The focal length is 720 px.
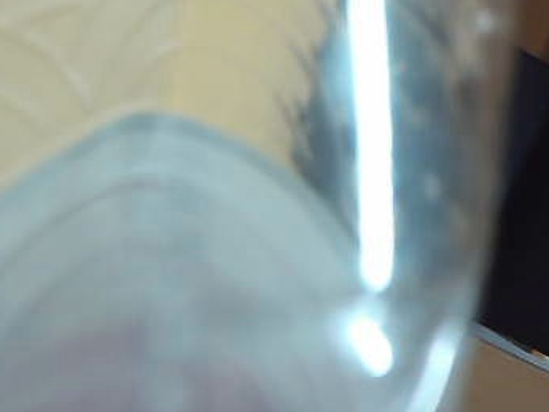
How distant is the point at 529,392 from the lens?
1.513 metres

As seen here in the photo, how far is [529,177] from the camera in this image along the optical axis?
1153mm

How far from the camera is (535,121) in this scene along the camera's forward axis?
1.169 meters

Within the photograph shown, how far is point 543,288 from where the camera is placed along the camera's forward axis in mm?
1101

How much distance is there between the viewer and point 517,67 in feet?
3.835
